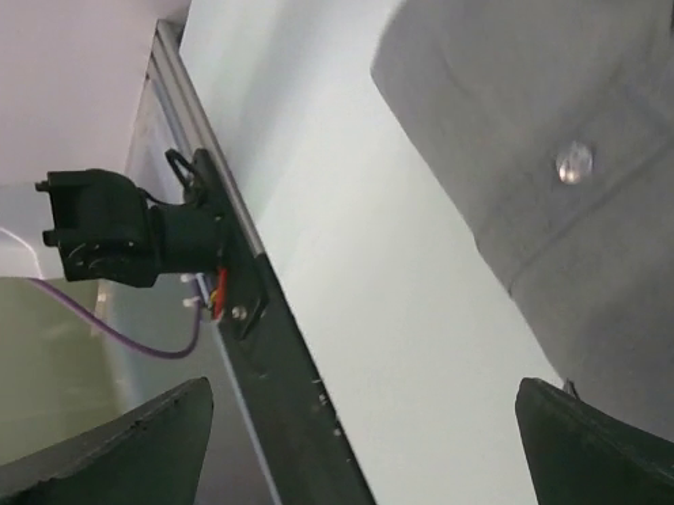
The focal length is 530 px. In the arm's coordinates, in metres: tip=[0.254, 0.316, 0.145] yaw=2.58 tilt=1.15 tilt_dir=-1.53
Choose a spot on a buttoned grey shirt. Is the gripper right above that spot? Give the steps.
Buttoned grey shirt: pixel (635, 174)
Where the gripper would land: (591, 344)
Offset right in the picture ≈ 0.033 m
Offset up in the picture ≈ 0.063 m
Picture right, in the arm's axes = (cos(yaw), sin(yaw)) = (cos(2.58), sin(2.58)) = (-0.846, 0.533)
Picture up, in the arm's axes = (-sin(yaw), cos(yaw)) = (-0.533, -0.846)
Move = offset right × picture right + offset up × picture up = 0.033 × (-0.846, 0.533) + 0.063 × (-0.533, -0.846) = (-0.061, -0.036) m
Goal = tip + move = (0.254, 0.316) + (-0.061, -0.036) = (0.193, 0.280) m
Distance to move = √((-0.061)² + (-0.036)²) = 0.071 m
Lined up (within 0.02 m)? 0.071 ≥ 0.02, so no
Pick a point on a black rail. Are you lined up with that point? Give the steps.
Black rail: pixel (284, 405)
Where the gripper would land: (591, 344)
Offset right in the picture ≈ -0.273 m
Offset up in the picture ≈ -0.070 m
Picture right, in the arm's axes = (cos(yaw), sin(yaw)) = (cos(2.58), sin(2.58)) = (-0.846, 0.533)
Picture up, in the arm's axes = (-sin(yaw), cos(yaw)) = (-0.533, -0.846)
Move = offset right × picture right + offset up × picture up = -0.273 × (-0.846, 0.533) + (-0.070) × (-0.533, -0.846) = (0.268, -0.086) m
Goal = tip + move = (0.254, 0.316) + (0.268, -0.086) = (0.522, 0.230) m
Distance to move = √(0.268² + (-0.086)²) = 0.281 m
Lined up (within 0.02 m)? 0.281 ≥ 0.02, so no
